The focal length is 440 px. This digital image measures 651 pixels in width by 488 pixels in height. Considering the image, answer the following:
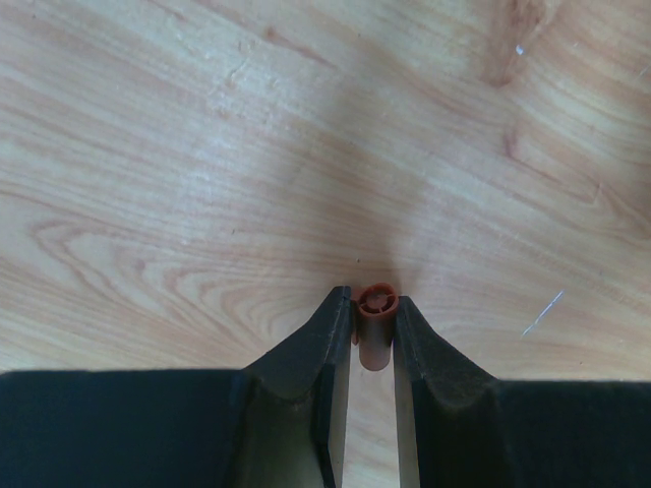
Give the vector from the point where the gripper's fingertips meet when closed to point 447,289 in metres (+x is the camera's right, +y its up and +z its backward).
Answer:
(0.026, 0.004, -0.002)

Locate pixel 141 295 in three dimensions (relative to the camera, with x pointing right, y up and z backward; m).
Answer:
(-0.060, -0.017, -0.151)

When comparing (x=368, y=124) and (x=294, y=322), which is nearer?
(x=368, y=124)

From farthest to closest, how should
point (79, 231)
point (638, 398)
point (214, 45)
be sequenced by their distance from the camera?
point (79, 231), point (214, 45), point (638, 398)

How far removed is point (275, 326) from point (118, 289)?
0.170 feet

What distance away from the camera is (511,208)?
0.456 ft

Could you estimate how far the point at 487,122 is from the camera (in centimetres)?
12.9

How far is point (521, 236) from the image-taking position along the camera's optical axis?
14.3 cm

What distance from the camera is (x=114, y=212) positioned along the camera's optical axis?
0.460 ft

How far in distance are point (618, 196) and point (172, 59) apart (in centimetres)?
14.4

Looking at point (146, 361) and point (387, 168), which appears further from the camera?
point (146, 361)

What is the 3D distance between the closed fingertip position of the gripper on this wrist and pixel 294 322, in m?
0.029

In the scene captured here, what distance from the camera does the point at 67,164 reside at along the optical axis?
134 millimetres

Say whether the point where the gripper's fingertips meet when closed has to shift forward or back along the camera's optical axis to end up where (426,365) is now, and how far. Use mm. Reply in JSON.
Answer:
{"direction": "back", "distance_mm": 65}

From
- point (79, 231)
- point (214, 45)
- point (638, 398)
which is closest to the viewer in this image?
point (638, 398)

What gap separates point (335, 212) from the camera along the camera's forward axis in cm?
14.0

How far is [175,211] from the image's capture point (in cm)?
14.0

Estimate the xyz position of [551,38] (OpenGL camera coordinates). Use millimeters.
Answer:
(65, 59, -119)

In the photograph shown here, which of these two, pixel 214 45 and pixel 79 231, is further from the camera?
pixel 79 231

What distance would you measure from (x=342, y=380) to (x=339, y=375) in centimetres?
1.1

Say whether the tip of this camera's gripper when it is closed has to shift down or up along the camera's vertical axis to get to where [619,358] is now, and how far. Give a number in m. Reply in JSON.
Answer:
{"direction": "down", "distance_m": 0.026}

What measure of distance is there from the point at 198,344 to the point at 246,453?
0.402 ft

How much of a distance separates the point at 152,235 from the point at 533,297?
0.430 feet

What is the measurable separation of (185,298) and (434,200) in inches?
3.47

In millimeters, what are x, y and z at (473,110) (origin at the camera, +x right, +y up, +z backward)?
(44, 40, -127)

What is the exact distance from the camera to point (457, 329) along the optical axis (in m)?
0.157

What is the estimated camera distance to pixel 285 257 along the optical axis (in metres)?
0.146
